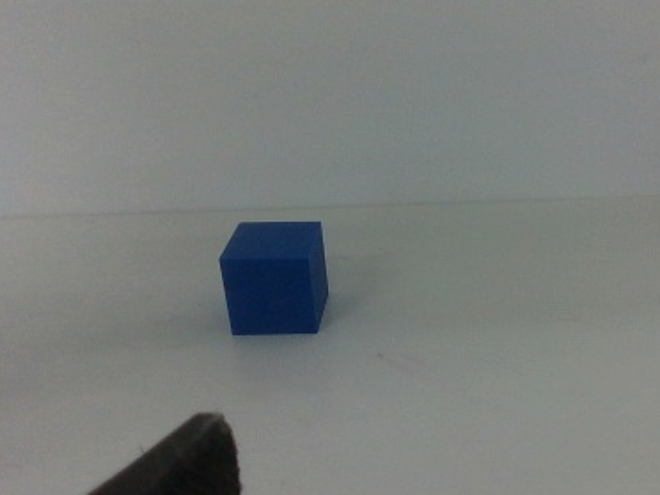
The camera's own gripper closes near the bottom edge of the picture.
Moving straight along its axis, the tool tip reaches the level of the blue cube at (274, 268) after 32.4 cm.
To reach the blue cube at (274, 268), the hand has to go left.
